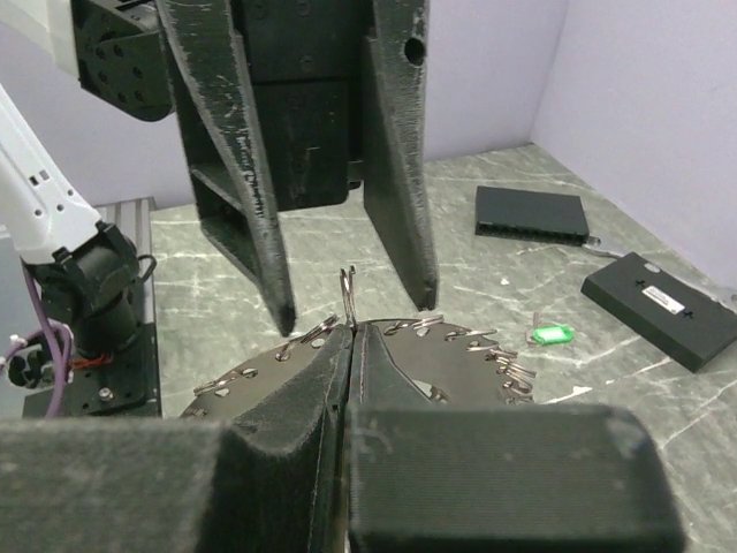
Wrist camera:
What's the depth to the surface at (x=593, y=213)? (Unit: cm) Reply in plain English.
Answer: From where the picture was taken, the surface at (x=593, y=213) is about 77.6 cm away.
How long would a straight line from the surface at (x=199, y=40) to the surface at (x=171, y=106) be? (Unit: cm) Reply in plain English.
Answer: distance from the surface at (x=199, y=40) to the surface at (x=171, y=106) is roughly 14.8 cm
What depth does the camera see the surface at (x=120, y=283) at? (Unit: cm) Reply in plain English.
Answer: The z-distance from the camera to the surface at (x=120, y=283) is 49.5 cm.
